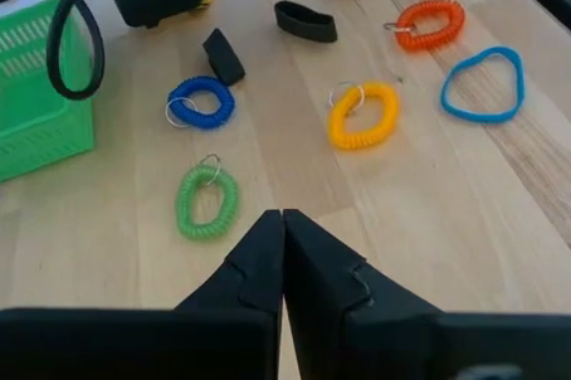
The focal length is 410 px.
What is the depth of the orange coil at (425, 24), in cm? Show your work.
Physical size ≈ 4.9 cm
Opposite edges: (396, 29), (464, 18)
Size in the image = sqrt((464 - 396)^2 + (29 - 18)^2) = 69 px
Distance = focal length * physical size / size in the image = 410 * 4.9 / 69 = 29.1 cm
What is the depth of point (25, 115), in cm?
36.8
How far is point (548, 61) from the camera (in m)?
0.276
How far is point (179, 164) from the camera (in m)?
0.298
